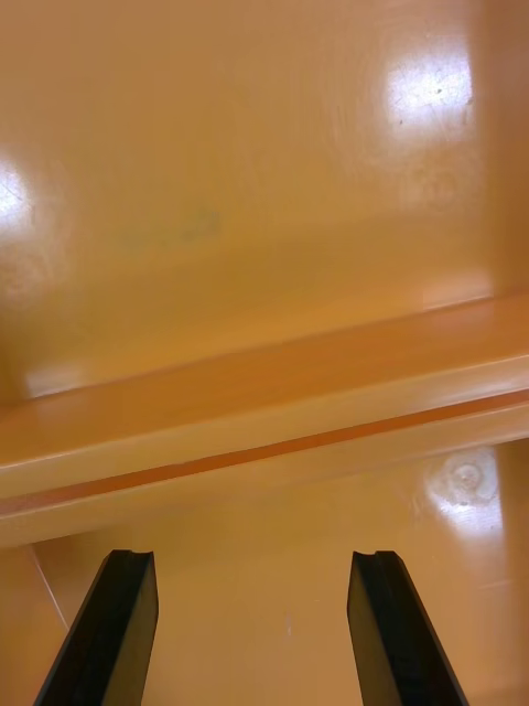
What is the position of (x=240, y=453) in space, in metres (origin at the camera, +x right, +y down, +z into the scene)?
(-0.006, 0.039, 0.168)

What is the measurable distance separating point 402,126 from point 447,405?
0.411 feet

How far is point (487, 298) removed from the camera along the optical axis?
218 mm

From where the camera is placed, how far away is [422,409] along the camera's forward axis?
0.165 meters

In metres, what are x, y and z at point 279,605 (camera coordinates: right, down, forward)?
(0.015, 0.158, 0.270)

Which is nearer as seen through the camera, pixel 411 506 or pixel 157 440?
pixel 157 440

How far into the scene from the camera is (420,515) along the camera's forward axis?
25.4 cm

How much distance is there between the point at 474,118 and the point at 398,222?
55 mm

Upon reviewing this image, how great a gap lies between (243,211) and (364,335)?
83mm

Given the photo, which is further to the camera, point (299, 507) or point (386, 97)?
point (299, 507)

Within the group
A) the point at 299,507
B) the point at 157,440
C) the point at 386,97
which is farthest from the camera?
the point at 299,507

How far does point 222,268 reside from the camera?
21.1cm

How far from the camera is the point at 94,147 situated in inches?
7.65

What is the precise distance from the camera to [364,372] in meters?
0.175

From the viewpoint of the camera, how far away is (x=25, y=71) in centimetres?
18.5

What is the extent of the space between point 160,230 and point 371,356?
0.114m

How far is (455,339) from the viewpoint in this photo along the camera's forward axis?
7.34 inches

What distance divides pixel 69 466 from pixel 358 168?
178 millimetres

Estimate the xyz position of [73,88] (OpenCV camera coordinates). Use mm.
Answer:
(-79, -115, 188)

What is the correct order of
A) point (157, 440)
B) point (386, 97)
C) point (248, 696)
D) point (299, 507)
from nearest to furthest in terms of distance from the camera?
point (157, 440) < point (386, 97) < point (299, 507) < point (248, 696)

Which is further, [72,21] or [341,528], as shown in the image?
[341,528]

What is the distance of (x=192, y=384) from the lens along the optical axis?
0.202m

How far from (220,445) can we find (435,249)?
139mm
